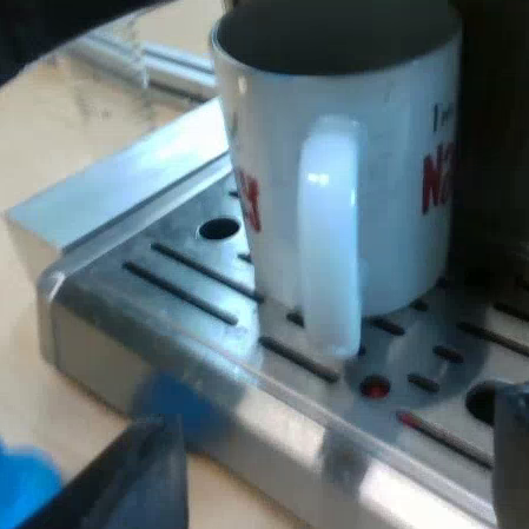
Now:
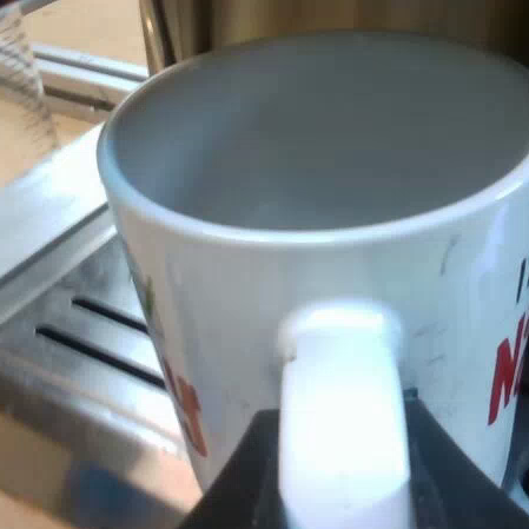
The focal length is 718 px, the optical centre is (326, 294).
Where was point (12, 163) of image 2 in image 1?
[117, 140]
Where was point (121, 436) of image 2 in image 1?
[177, 346]
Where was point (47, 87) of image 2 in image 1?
[151, 79]
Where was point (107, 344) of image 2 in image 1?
[176, 280]
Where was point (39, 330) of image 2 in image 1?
[124, 265]
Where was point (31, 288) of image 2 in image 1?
[122, 235]
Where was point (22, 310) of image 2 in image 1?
[114, 250]
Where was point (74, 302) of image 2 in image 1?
[153, 246]
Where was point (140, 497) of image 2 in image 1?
[186, 390]
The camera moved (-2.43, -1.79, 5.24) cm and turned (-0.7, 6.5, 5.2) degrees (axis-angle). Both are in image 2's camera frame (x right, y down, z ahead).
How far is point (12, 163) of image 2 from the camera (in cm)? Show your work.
Match in image 1: (117, 140)
Lens distortion: small
Corrected for the turn = (117, 140) rotated by (0.7, -6.5, -5.2) degrees = (10, 148)
Disparity in y = 148 - 163 = -15 px
Pixels from centre = 148 - 294 = -146 px
Depth = (focal length * move down - pixels from centre * move ahead) / disparity = (718 * (-1.79) - (-146) * 5.24) / (-15) = (-1285.22 - (-765.04)) / (-15) = -520.18 / (-15) = 34.7 cm
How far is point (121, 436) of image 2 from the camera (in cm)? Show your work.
Match in image 1: (177, 346)
Lens distortion: small
Corrected for the turn = (177, 346) rotated by (0.7, -6.5, -5.2) degrees = (95, 356)
Disparity in y = 356 - 436 = -80 px
Pixels from centre = 356 - 294 = 62 px
Depth = (focal length * move down - pixels from centre * move ahead) / disparity = (718 * (-1.79) - 62 * 5.24) / (-80) = (-1285.22 - 324.88) / (-80) = -1610.1 / (-80) = 20.1 cm
